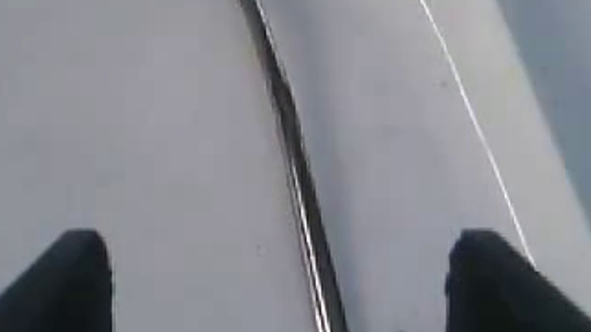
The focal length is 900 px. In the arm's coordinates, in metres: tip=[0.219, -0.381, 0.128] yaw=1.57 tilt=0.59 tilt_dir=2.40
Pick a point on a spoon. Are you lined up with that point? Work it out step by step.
Spoon: at (285, 136)
Spot straight below the gripper: (106, 218)
Gap right in the picture ≈ 0.044 m
Gap up in the picture ≈ 0.018 m
Picture right, in the arm's axes = (cos(yaw), sin(yaw)) = (cos(1.57), sin(1.57)) = (0.001, 1.000)
Picture up, in the arm's axes = (-sin(yaw), cos(yaw)) = (-1.000, 0.001)
Move = gap right · picture right + gap up · picture up = 0.044 · (0.001, 1.000) + 0.018 · (-1.000, 0.001) = (-0.018, 0.044) m
Goal = tip + move = (0.219, -0.381) + (-0.018, 0.044) = (0.201, -0.337) m
Distance to move = √((-0.018)² + 0.044²) = 0.048 m
Lined up (within 0.02 m)? 0.048 ≥ 0.02, so no
